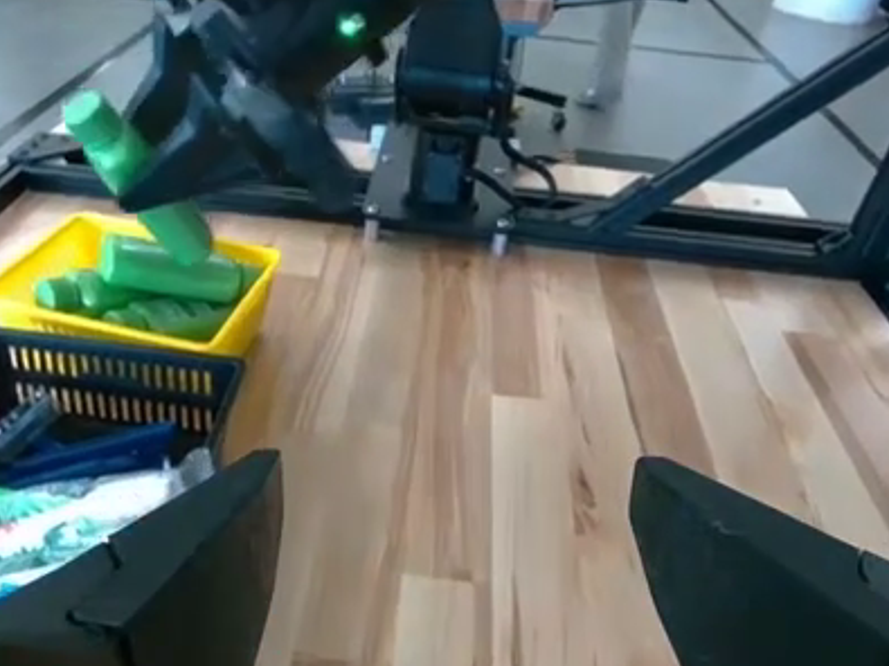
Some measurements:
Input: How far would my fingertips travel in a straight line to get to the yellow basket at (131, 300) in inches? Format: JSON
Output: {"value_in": 14.7}
